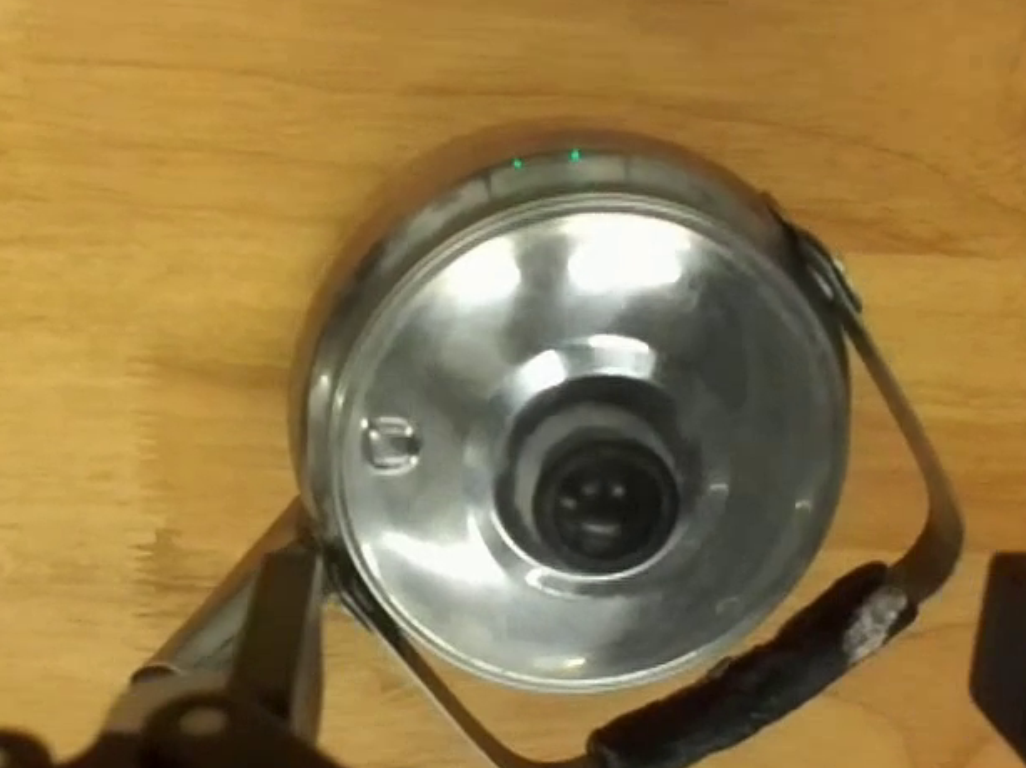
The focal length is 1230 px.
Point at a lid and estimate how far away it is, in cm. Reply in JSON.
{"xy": [572, 428], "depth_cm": 21.3}
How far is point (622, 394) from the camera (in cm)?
21.3
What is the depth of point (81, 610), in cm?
32.0
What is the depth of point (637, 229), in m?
0.208
